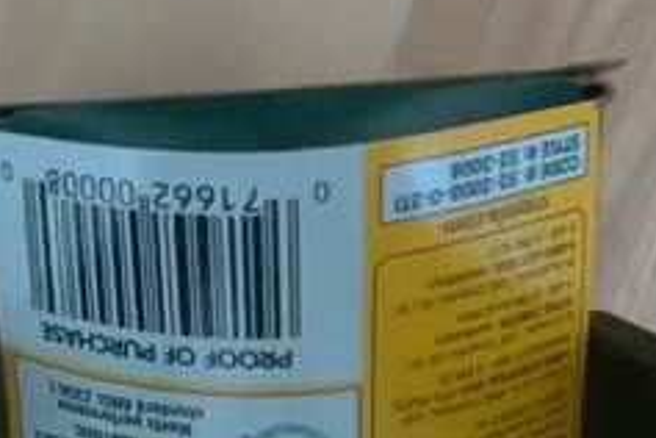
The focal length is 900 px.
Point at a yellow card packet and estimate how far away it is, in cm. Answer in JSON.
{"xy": [283, 395], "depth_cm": 8.5}
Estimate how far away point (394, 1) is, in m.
0.127
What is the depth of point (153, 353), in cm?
8.6
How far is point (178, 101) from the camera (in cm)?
8.5
